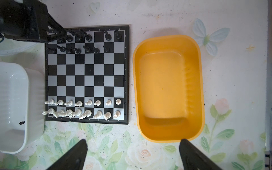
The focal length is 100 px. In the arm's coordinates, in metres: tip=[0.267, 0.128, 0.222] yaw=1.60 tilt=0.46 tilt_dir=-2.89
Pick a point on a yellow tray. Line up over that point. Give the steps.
Yellow tray: at (161, 88)
Going straight down, the gripper lands at: (138, 109)
Offset right in the picture ≈ 0.069 m
Offset up in the picture ≈ 0.049 m
Picture right, in the arm's axes = (cos(yaw), sin(yaw)) = (cos(1.60), sin(1.60)) = (-0.029, 1.000)
Picture up, in the arm's axes = (-sin(yaw), cos(yaw)) = (-1.000, -0.029)
Move = offset right · picture right + offset up · picture up = 0.069 · (-0.029, 1.000) + 0.049 · (-1.000, -0.029) = (-0.051, 0.068) m
Target = tip + move = (0.267, 0.128) + (-0.051, 0.068) = (0.216, 0.196) m
Distance to move = √((-0.051)² + 0.068²) = 0.085 m
Lined up already (within 0.02 m)? 0.085 ≥ 0.02, so no
